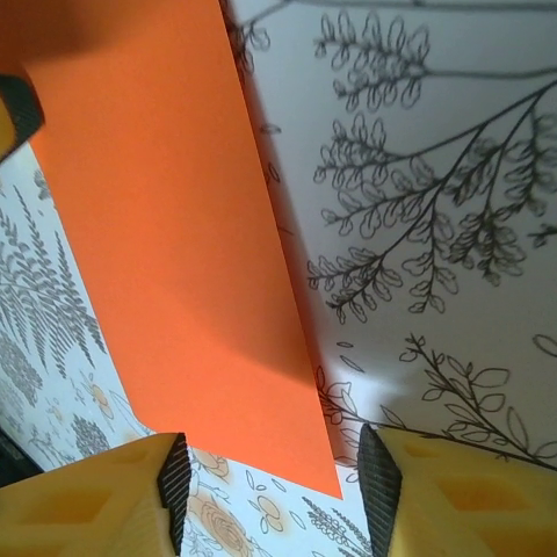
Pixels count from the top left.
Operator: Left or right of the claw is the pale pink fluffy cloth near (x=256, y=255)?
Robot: Not found.
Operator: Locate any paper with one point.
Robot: (x=161, y=232)
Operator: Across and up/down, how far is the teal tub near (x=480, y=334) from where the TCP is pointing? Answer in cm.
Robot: Not in frame.
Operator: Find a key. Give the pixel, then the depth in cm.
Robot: Not in view.
